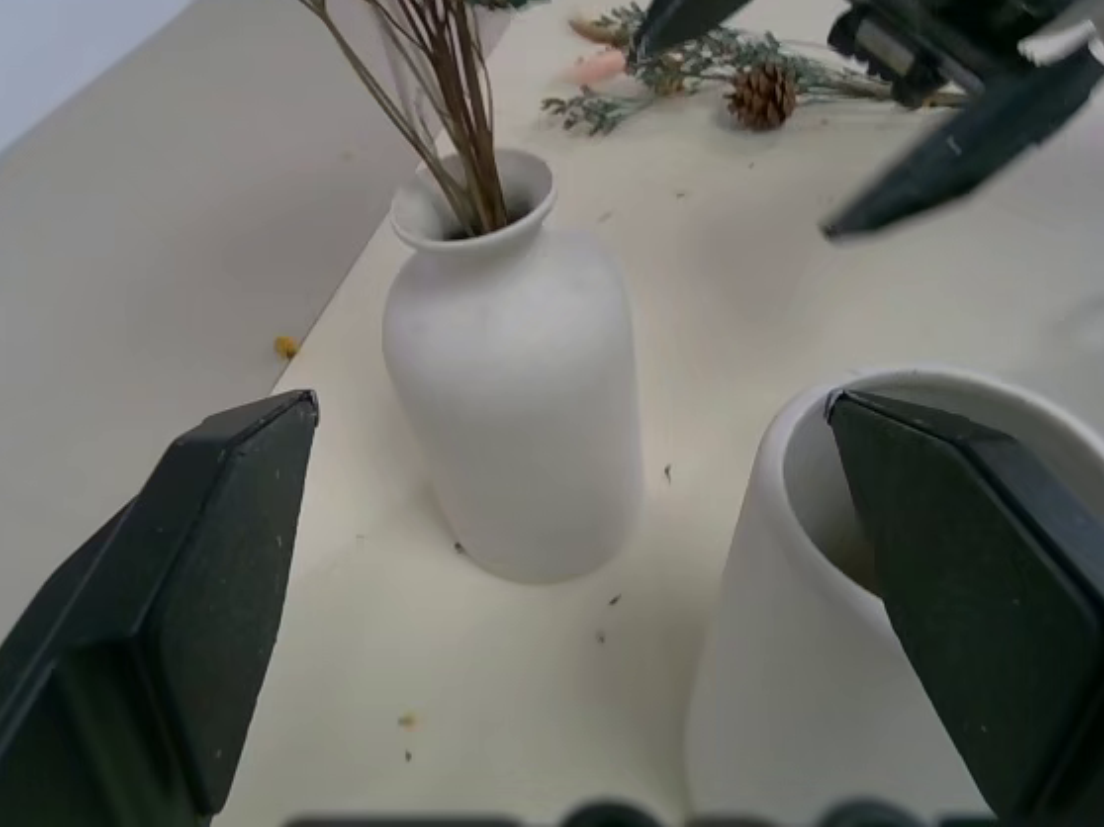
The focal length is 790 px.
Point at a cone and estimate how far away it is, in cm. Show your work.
Pixel: (762, 93)
Edges: (727, 101), (796, 91)
Span in pixels = √((796 - 727)² + (101 - 91)²) = 70 px
Physical span ≈ 3.8 cm
Depth = focal length × physical span / span in pixels = 790 × 3.8 / 70 = 42.9 cm
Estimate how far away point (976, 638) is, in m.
0.07
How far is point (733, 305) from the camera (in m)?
0.36
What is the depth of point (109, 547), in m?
0.07
